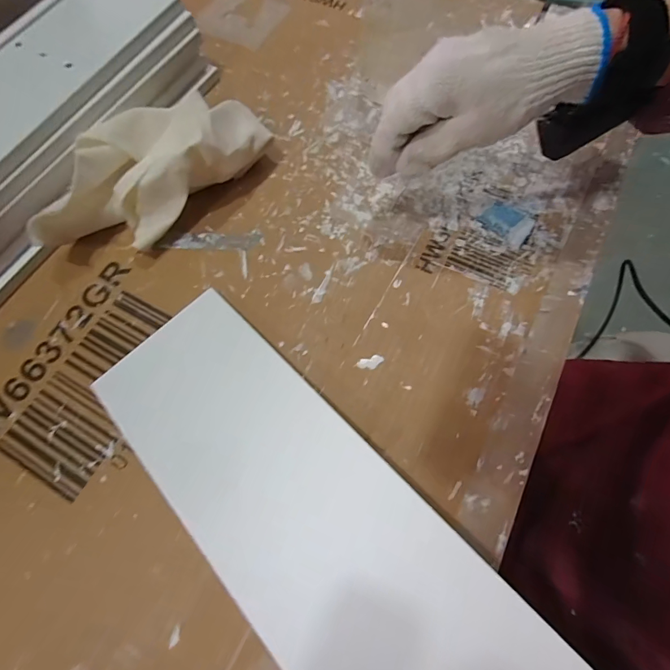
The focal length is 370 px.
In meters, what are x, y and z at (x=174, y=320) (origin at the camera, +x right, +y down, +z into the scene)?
(-0.131, -0.012, 0.306)

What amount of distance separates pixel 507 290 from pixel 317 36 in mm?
375

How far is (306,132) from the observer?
0.389m

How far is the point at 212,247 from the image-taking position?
1.125 ft

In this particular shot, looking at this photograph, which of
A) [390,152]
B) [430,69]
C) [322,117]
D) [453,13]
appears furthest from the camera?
[453,13]

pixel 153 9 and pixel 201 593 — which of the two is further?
pixel 153 9

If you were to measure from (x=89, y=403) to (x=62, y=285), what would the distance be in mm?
116

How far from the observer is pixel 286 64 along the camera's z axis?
42.5 centimetres

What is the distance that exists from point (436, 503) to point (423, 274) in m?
0.183

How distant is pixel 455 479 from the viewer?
0.268 meters

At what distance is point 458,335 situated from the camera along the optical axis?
0.304m

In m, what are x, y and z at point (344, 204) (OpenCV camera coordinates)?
(0.009, -0.124, 0.356)

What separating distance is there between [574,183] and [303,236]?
0.855 ft

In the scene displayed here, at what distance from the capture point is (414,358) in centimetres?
29.9

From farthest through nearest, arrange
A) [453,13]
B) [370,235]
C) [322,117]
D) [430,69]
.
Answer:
[453,13] → [322,117] → [370,235] → [430,69]

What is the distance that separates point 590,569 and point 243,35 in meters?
0.658

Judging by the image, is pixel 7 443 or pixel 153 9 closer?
pixel 7 443

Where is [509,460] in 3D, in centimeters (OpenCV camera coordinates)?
(12.9, 9.3, 27.6)

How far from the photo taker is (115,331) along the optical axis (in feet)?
1.043

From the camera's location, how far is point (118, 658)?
238 mm

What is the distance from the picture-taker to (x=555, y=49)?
0.215 metres

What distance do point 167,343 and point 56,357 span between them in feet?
0.324

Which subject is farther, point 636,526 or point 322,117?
point 322,117
